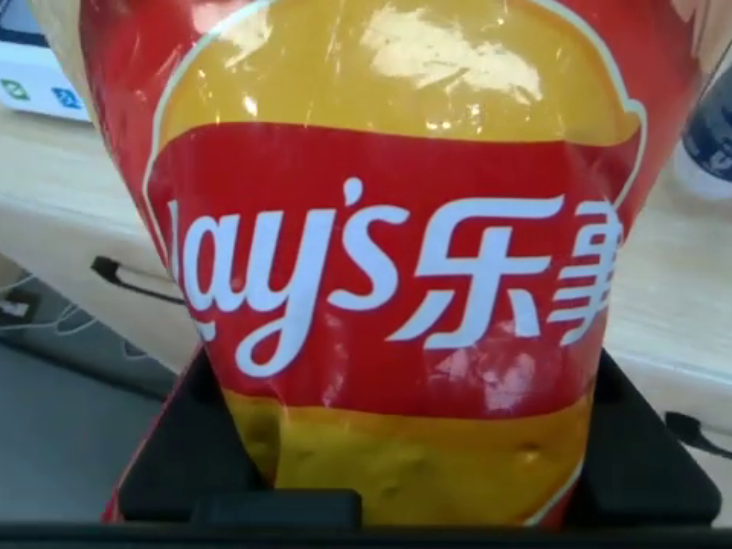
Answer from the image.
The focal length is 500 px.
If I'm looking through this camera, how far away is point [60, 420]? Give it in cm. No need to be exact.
133 cm
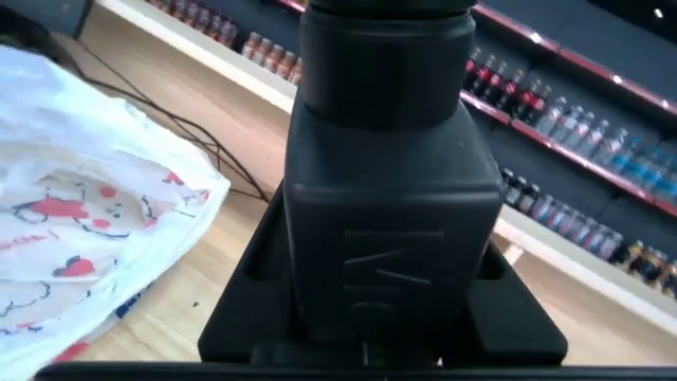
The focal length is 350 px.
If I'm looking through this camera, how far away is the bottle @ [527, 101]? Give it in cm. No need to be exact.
198 cm
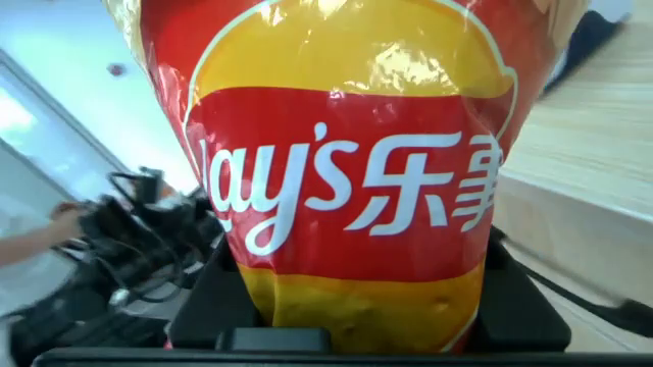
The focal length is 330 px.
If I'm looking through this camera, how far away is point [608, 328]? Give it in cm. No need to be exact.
24 cm
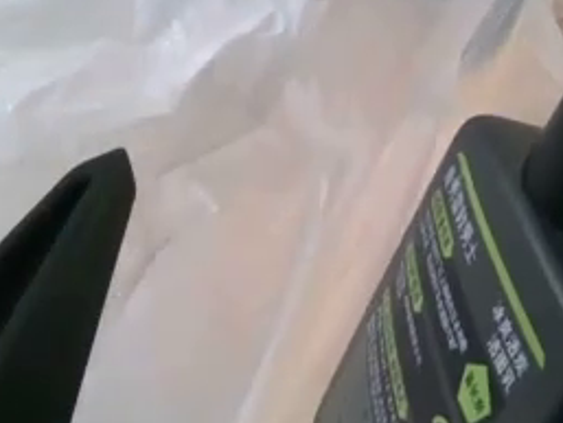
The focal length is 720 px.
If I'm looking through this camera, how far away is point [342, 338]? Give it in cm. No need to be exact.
19 cm
